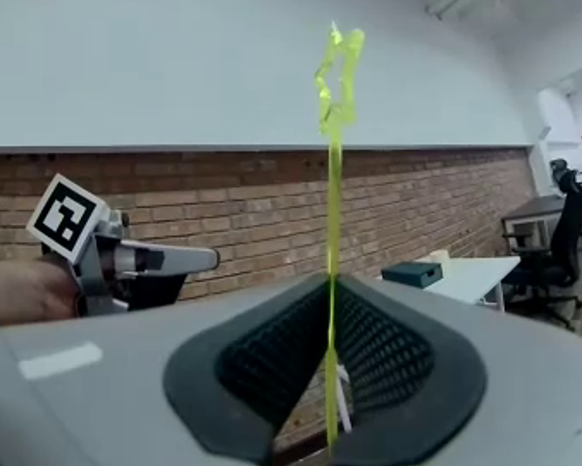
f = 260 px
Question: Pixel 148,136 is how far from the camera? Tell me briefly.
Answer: That's 0.84 m.

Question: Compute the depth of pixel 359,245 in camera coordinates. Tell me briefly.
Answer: About 1.32 m from the camera.

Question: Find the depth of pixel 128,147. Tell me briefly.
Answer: It's roughly 0.82 m from the lens.

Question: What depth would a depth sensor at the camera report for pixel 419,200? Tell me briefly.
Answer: It's about 1.52 m away.

